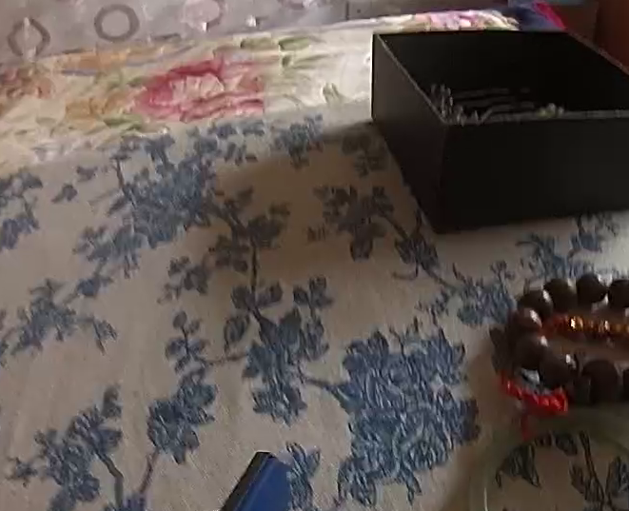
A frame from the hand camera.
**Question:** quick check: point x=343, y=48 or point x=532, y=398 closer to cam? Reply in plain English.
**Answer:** Point x=532, y=398 is closer.

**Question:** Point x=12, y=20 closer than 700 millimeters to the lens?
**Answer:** no

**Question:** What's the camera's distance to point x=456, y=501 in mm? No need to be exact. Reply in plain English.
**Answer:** Point x=456, y=501 sits about 161 millimeters away.

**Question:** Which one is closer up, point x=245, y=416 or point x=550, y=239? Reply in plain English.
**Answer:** Point x=245, y=416, by the look of it.

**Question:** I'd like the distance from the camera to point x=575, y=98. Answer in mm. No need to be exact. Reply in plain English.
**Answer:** About 326 millimeters from the camera.

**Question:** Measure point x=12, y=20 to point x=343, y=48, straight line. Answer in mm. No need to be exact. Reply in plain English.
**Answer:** My estimate is 1321 millimeters.

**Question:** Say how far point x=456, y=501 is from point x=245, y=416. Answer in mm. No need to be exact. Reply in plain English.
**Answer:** Best guess: 76 millimeters.

